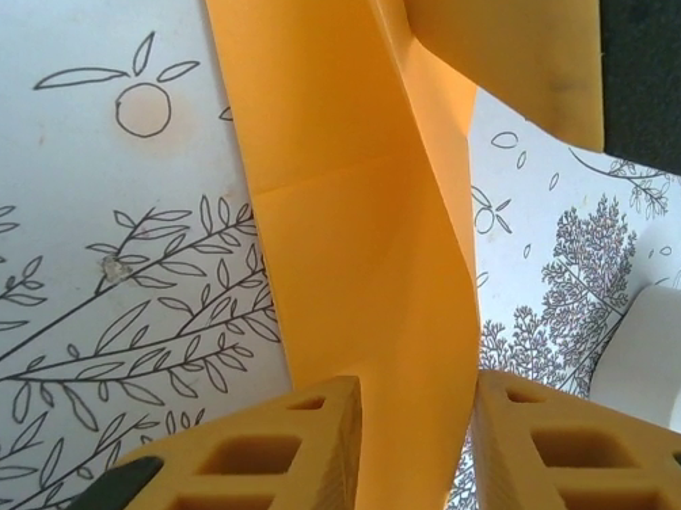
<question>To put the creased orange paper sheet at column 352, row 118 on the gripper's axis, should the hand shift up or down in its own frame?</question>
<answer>up</answer>
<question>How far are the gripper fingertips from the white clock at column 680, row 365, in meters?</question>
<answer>0.100</answer>
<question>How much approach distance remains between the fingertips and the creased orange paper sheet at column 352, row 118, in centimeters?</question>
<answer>2.5</answer>
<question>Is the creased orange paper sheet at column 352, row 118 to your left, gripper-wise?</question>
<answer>yes</answer>
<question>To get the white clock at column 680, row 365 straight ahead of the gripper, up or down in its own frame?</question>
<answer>down</answer>
